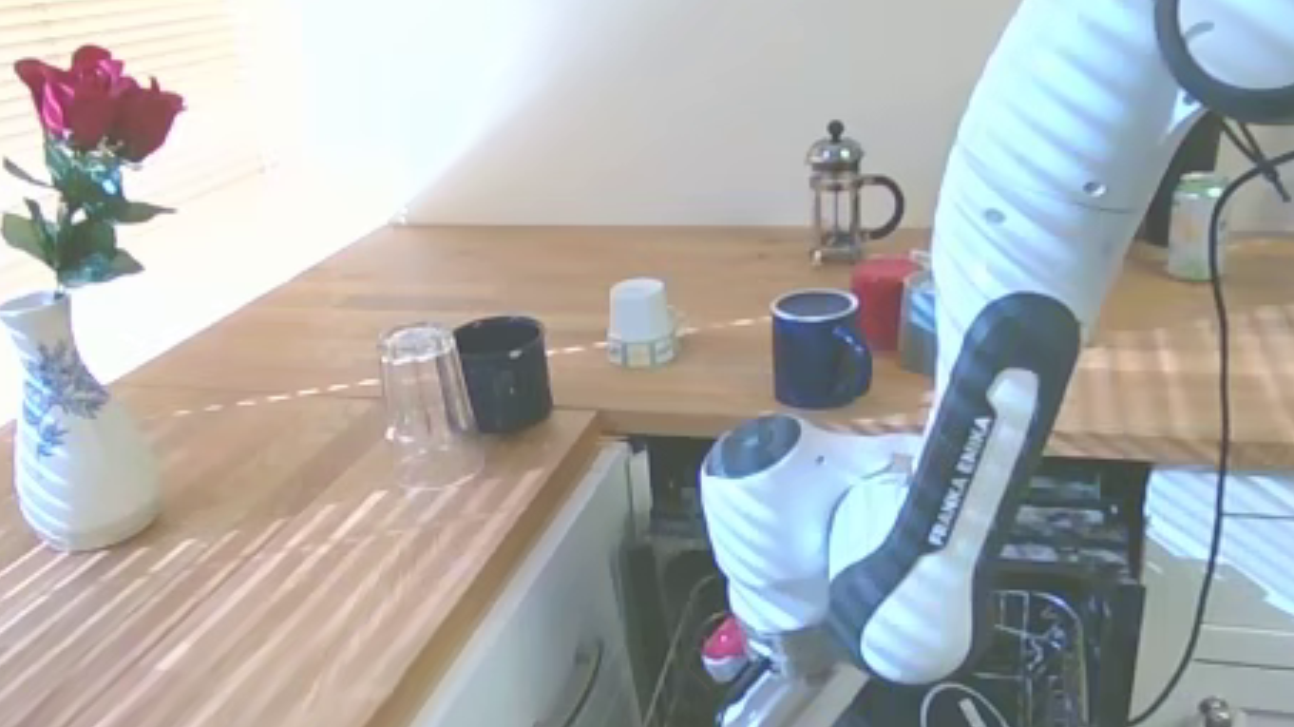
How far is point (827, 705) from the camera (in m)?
0.84
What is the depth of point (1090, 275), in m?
0.59
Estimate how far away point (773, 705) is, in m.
0.79
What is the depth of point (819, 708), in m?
0.83
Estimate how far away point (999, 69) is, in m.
0.57
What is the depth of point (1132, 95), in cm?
54.1
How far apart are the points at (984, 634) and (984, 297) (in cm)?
20.4
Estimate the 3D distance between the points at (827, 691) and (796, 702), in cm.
3.5
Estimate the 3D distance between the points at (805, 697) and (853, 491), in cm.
17.8
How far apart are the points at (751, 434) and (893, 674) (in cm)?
18.3
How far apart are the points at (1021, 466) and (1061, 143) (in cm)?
17.1
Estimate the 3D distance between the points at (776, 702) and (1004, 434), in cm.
29.3
